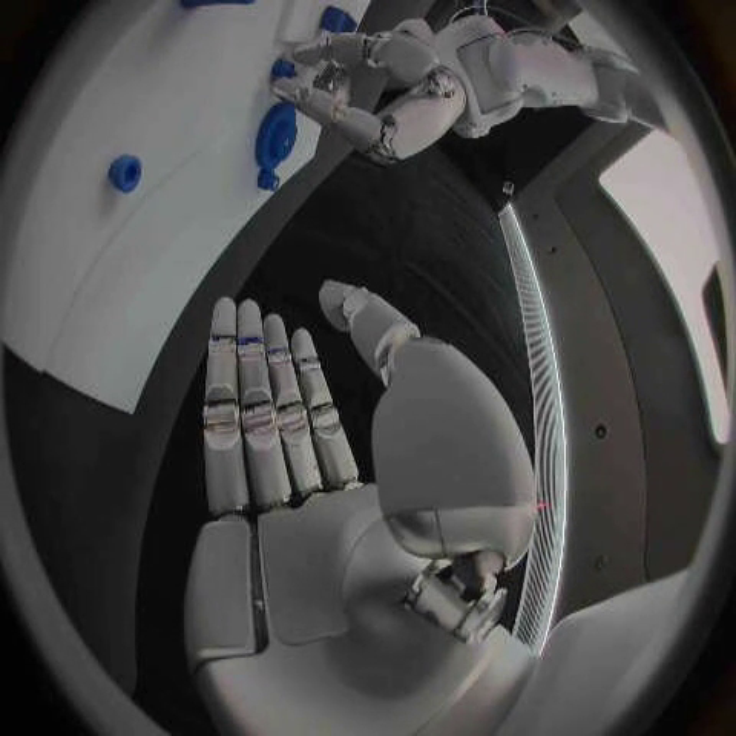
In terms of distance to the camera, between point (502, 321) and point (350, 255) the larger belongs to point (502, 321).
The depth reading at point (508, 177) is 180.3 centimetres.
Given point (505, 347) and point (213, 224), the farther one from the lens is point (505, 347).
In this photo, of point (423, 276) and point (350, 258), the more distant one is point (423, 276).
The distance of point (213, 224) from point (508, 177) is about 311.7 centimetres.
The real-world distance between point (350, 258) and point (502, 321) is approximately 117.5 centimetres.
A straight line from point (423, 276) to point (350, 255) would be 39.6 centimetres long.
